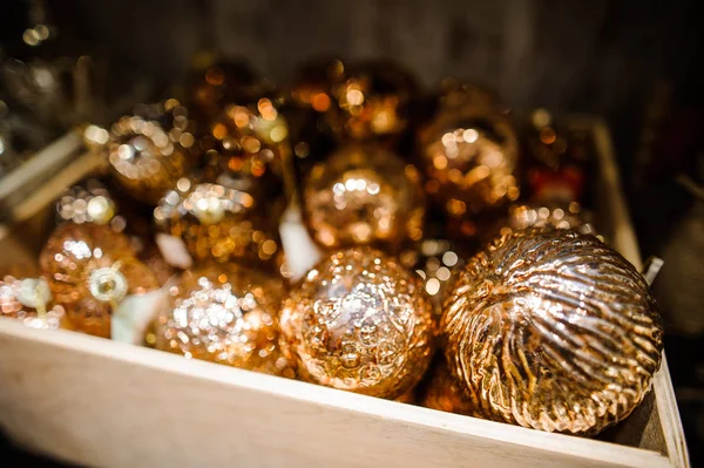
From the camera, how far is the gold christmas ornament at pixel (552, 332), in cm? 37.1 centimeters.
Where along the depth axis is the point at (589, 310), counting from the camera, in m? 0.370 meters.
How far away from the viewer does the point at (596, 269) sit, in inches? 14.9 inches.
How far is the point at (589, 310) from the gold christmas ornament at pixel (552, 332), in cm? 1.9 centimeters.
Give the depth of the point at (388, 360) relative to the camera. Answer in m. 0.404 meters.
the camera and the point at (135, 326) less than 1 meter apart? Yes.
